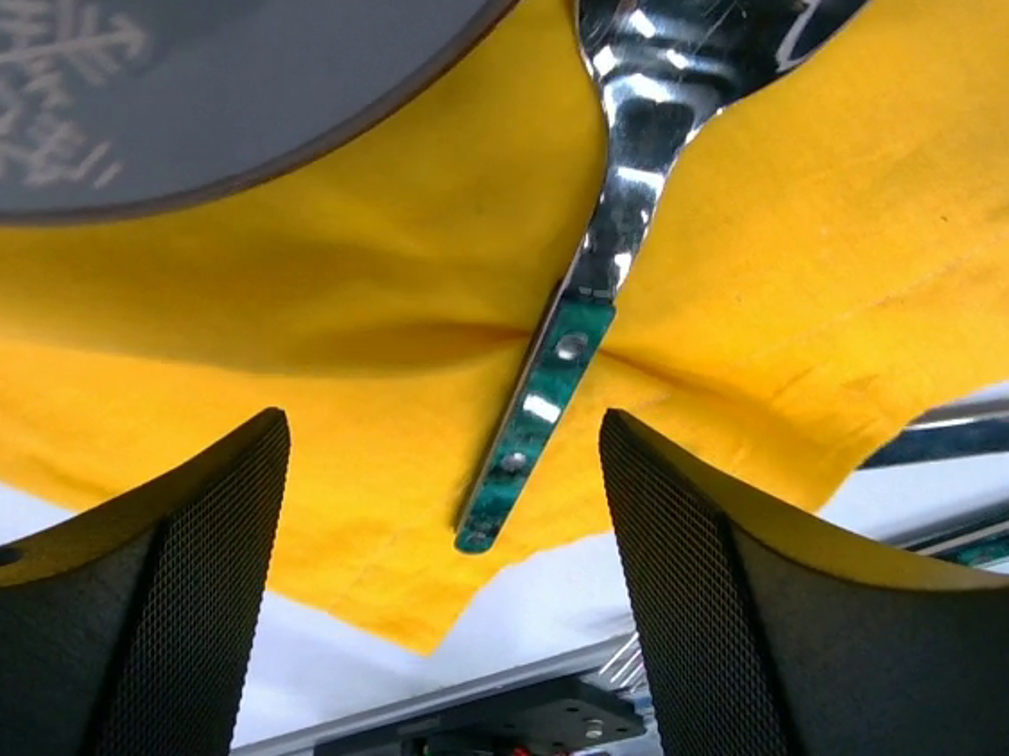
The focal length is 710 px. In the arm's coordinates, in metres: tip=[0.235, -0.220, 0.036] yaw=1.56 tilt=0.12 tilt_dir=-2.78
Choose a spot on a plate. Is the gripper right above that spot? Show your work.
Plate: pixel (95, 60)
Where the gripper would land: (446, 362)
Offset right in the picture ≈ -0.051 m
Offset up in the picture ≈ 0.074 m
Picture right, in the arm's axes = (cos(yaw), sin(yaw)) = (cos(1.56), sin(1.56)) = (0.011, 1.000)
Picture up, in the arm's axes = (-sin(yaw), cos(yaw)) = (-1.000, 0.011)
Move = offset right * picture right + offset up * picture up = -0.051 * (0.011, 1.000) + 0.074 * (-1.000, 0.011) = (-0.075, -0.050) m
New position = tip + move = (0.235, -0.220) + (-0.075, -0.050) = (0.160, -0.270) m
Distance to move = sqrt((-0.075)^2 + (-0.050)^2) = 0.090 m
Lined up (within 0.02 m)? 0.090 >= 0.02, so no
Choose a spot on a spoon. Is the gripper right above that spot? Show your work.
Spoon: pixel (705, 0)
Where the gripper would land: (446, 362)
Offset right in the picture ≈ 0.037 m
Offset up in the picture ≈ 0.083 m
Picture right, in the arm's axes = (cos(yaw), sin(yaw)) = (cos(1.56), sin(1.56)) = (0.011, 1.000)
Picture up, in the arm's axes = (-sin(yaw), cos(yaw)) = (-1.000, 0.011)
Move = offset right * picture right + offset up * picture up = 0.037 * (0.011, 1.000) + 0.083 * (-1.000, 0.011) = (-0.083, 0.038) m
New position = tip + move = (0.235, -0.220) + (-0.083, 0.038) = (0.152, -0.182) m
Distance to move = sqrt((-0.083)^2 + 0.038^2) = 0.091 m
Lined up (within 0.02 m)? 0.091 >= 0.02, so no
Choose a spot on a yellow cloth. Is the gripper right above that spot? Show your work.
Yellow cloth: pixel (828, 283)
Where the gripper would land: (446, 362)
Offset right in the picture ≈ 0.079 m
Offset up in the picture ≈ 0.026 m
Picture right, in the arm's axes = (cos(yaw), sin(yaw)) = (cos(1.56), sin(1.56)) = (0.011, 1.000)
Picture up, in the arm's axes = (-sin(yaw), cos(yaw)) = (-1.000, 0.011)
Move = offset right * picture right + offset up * picture up = 0.079 * (0.011, 1.000) + 0.026 * (-1.000, 0.011) = (-0.025, 0.079) m
New position = tip + move = (0.235, -0.220) + (-0.025, 0.079) = (0.210, -0.141) m
Distance to move = sqrt((-0.025)^2 + 0.079^2) = 0.083 m
Lined up (within 0.02 m)? 0.083 >= 0.02, so no
